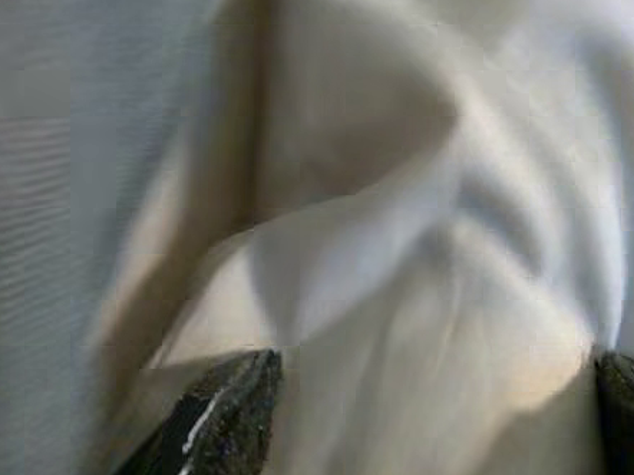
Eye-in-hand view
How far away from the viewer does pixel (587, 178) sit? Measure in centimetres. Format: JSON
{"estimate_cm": 11.3}
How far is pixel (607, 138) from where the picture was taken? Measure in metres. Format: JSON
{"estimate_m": 0.114}
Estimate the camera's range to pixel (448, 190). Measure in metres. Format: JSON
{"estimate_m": 0.115}
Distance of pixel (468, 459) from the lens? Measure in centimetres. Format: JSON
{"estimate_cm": 10.0}
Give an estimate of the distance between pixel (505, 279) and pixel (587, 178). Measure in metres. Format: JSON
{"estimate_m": 0.025}
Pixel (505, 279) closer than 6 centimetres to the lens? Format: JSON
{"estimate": false}
